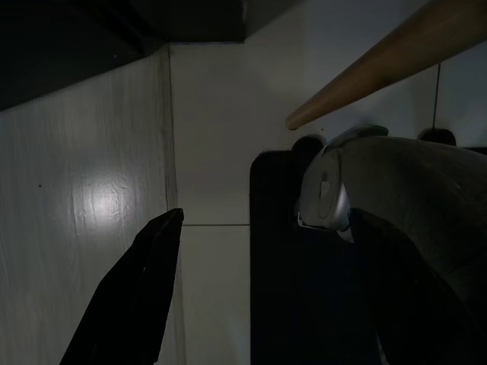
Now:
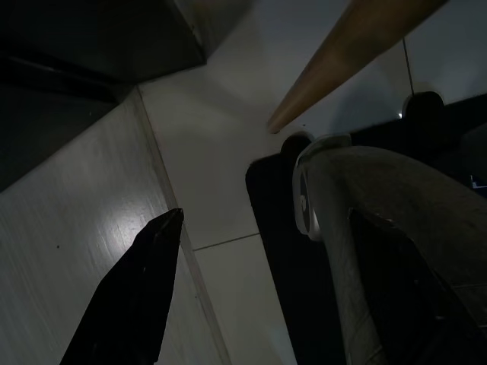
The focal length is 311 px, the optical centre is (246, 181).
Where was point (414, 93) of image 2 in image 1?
[434, 127]
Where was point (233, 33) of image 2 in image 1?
[278, 20]
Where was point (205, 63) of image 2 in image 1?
[242, 41]
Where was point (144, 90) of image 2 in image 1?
[175, 50]
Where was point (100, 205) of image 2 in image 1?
[96, 154]
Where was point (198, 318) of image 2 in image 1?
hidden
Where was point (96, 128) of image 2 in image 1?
[114, 75]
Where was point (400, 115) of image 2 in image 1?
hidden
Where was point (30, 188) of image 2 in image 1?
[27, 117]
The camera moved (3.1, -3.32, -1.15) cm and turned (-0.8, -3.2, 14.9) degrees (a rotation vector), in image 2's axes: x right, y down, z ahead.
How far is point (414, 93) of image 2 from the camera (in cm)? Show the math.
Match in image 1: (434, 127)
Lens distortion: small
Without the rotation = (434, 127) rotated by (0.8, 3.2, -14.9) degrees = (437, 70)
Shift in x = 437 - 414 = 23 px
Pixels from centre = 437 - 246 = 191 px
Depth = (focal length * move right - pixels from centre * move ahead) / shift = (311 * 3.1 - 191 * (-1.15)) / 23 = (964.1 - (-219.65)) / 23 = 1183.75 / 23 = 51.5 cm
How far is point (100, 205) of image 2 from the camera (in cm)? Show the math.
Match in image 1: (96, 154)
Lens distortion: small
Without the rotation = (96, 154) rotated by (0.8, 3.2, -14.9) degrees = (114, 187)
Shift in y = 187 - 205 = -18 px
Pixels from centre = 187 - 181 = 6 px
Depth = (focal length * move down - pixels from centre * move ahead) / shift = (311 * (-3.32) - 6 * (-1.15)) / (-18) = (-1032.52 - (-6.9)) / (-18) = -1025.62 / (-18) = 57.0 cm
